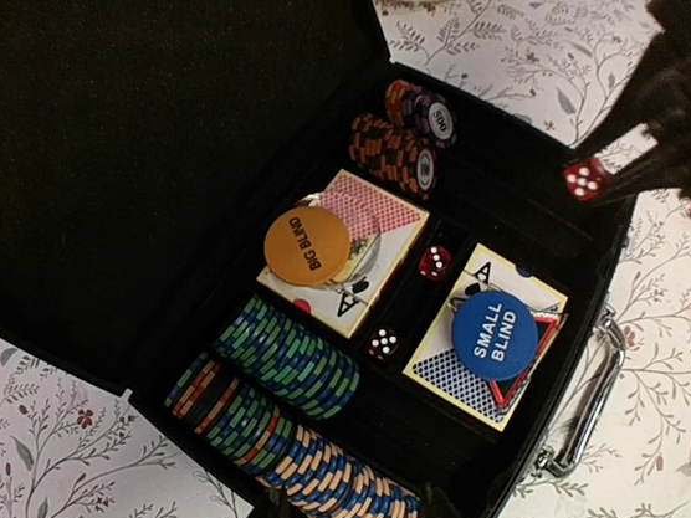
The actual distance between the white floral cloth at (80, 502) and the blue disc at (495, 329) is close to 29 centimeters.
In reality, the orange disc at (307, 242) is 5 centimeters wide.
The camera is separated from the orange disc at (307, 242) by 23 centimeters.
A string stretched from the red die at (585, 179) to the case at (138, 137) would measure 20 centimeters.
